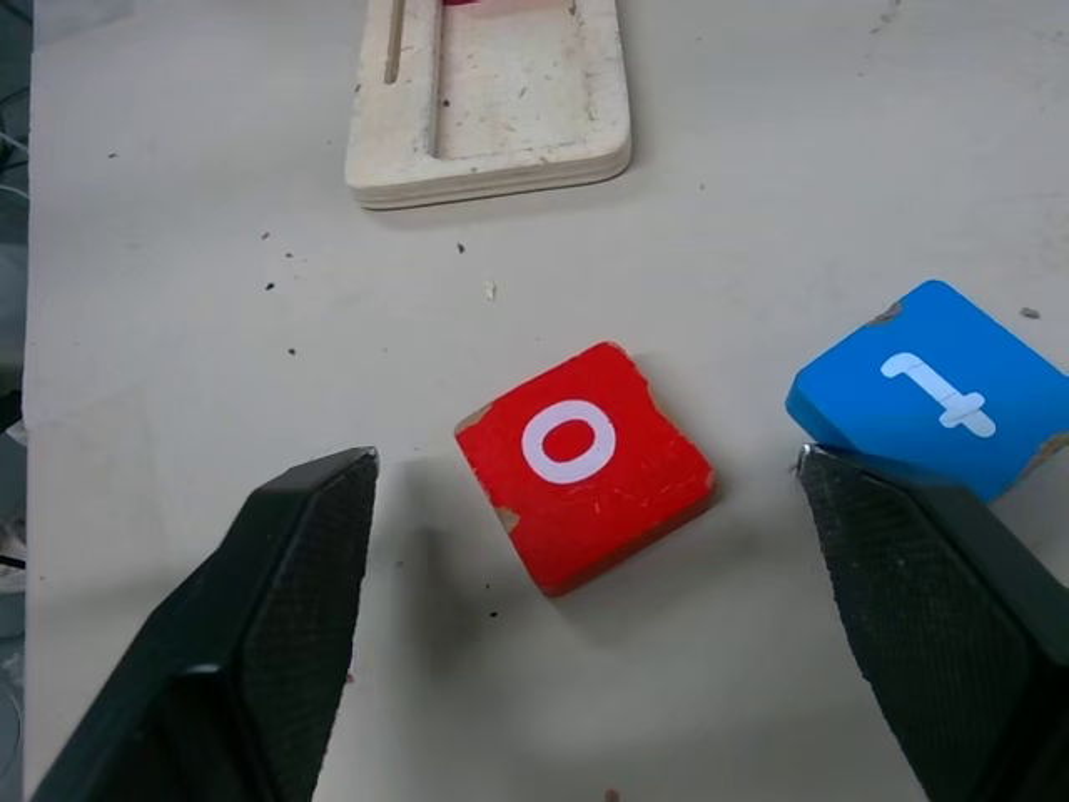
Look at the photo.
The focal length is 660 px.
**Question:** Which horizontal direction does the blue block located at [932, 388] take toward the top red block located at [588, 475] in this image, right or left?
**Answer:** Left.

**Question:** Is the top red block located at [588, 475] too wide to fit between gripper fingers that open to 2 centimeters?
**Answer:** Yes.

